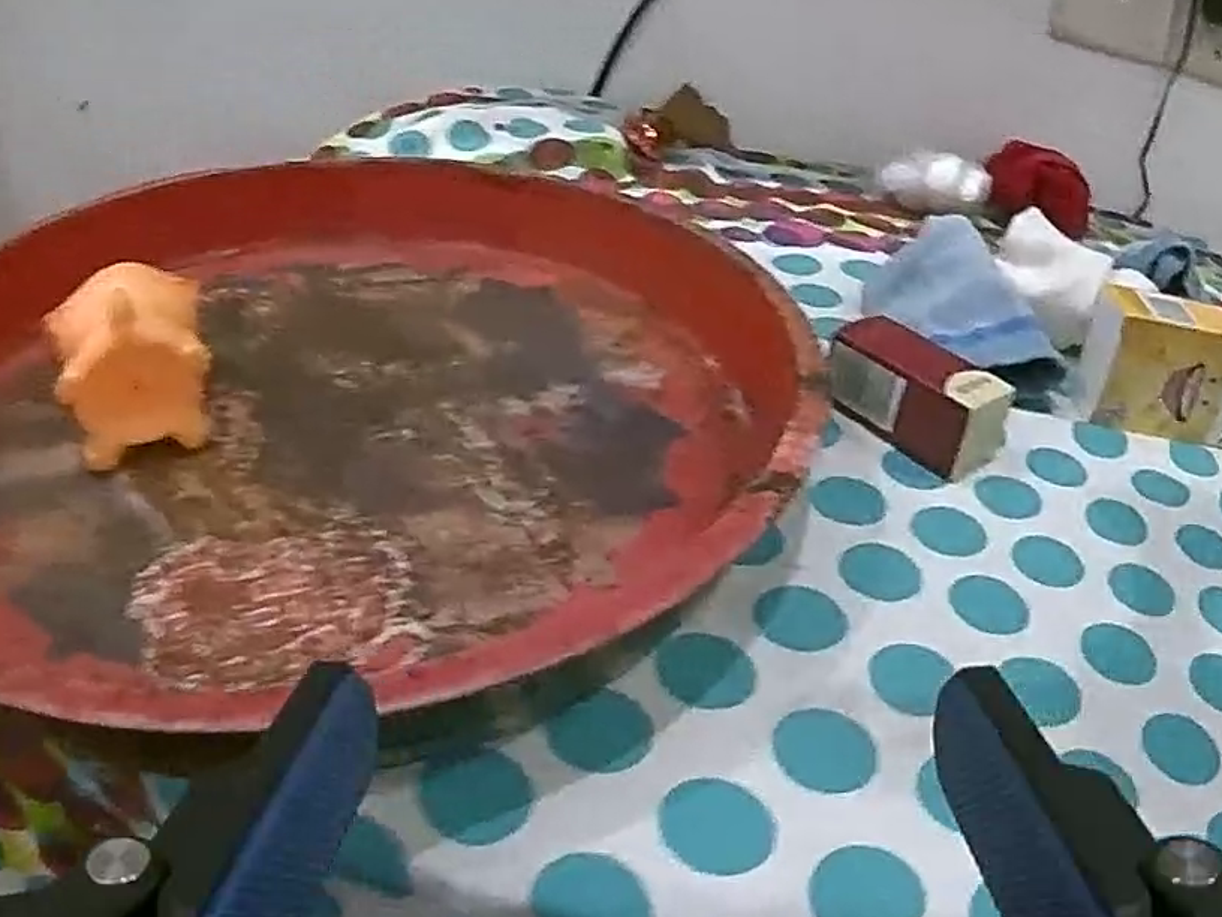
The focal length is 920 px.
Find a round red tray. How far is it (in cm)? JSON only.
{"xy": [758, 345], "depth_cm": 31.7}
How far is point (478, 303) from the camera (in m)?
0.372
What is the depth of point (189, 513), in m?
0.245
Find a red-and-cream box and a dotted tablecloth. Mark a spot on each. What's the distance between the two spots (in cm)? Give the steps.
Red-and-cream box: at (915, 390), depth ≈ 29.8 cm
Dotted tablecloth: at (818, 749), depth ≈ 20.1 cm
Offset in the image plane ≈ 9.9 cm
Depth offset = 29.8 - 20.1 = 9.7 cm
Total distance = √(offset in the image plane² + depth offset²) = √(9.9² + 9.7²) = 13.9 cm
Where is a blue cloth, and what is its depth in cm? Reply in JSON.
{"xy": [953, 285], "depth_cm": 35.2}
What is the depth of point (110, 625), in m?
0.204
